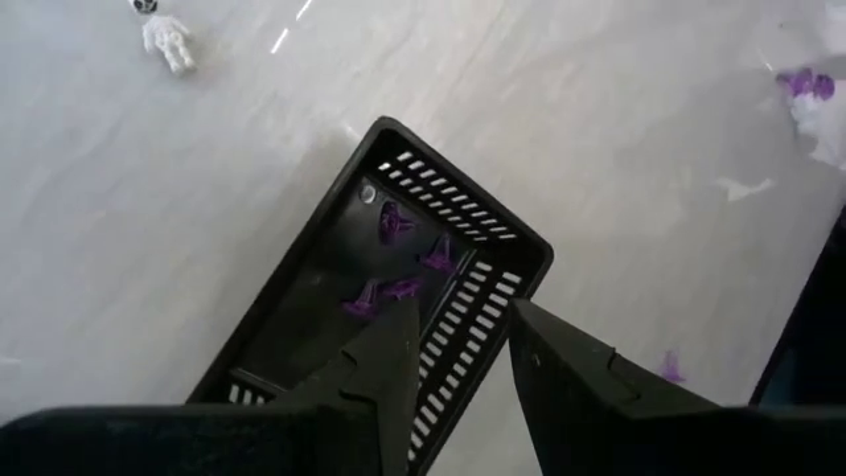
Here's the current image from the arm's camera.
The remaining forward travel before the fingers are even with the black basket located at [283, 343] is 10 centimeters.
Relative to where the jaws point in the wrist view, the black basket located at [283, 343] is 7 centimeters down.
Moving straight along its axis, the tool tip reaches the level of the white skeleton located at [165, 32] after 11 centimeters.
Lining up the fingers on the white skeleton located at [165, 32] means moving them 12 centimeters left and 8 centimeters up.
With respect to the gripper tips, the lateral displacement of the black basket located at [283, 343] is 9 centimeters left.
